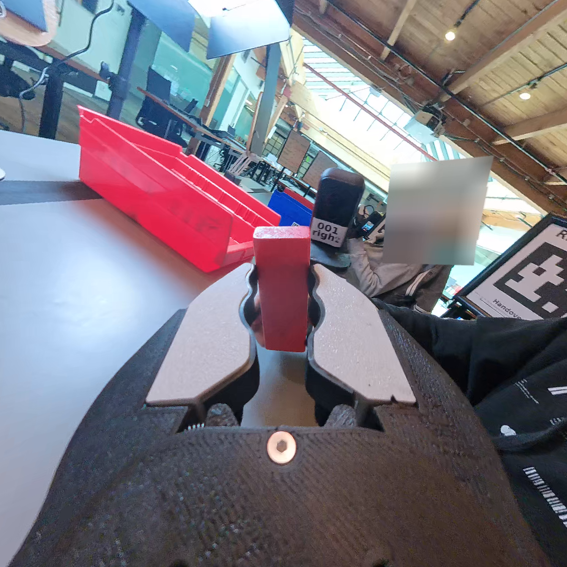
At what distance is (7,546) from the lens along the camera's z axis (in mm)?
102

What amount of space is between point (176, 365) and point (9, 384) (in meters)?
0.156

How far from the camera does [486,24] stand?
2.856m

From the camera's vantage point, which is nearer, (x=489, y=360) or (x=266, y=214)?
(x=489, y=360)

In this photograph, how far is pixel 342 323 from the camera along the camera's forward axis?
0.088 metres

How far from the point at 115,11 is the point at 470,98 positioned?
6.198 metres

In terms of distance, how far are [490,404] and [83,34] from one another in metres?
6.543

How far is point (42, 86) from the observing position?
100.52 inches

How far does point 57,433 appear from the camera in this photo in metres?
0.138

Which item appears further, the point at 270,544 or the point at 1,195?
the point at 1,195

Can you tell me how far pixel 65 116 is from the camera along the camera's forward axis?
2.852 meters

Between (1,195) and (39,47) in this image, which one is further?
(39,47)

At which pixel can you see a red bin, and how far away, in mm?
[158,196], 340 mm

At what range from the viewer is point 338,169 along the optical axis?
0.768 feet

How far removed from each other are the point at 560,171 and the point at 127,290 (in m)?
6.538

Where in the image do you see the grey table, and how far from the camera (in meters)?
[75,291], 0.217 meters

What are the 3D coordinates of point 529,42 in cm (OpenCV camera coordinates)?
(251.1, -246.9, 245.7)

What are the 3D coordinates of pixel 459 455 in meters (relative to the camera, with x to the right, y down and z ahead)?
(0.039, 0.038, 0.053)

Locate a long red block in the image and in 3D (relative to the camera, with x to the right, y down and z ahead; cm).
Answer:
(283, 291), at (0.0, 0.5, 13.9)

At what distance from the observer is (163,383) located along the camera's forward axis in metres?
0.066
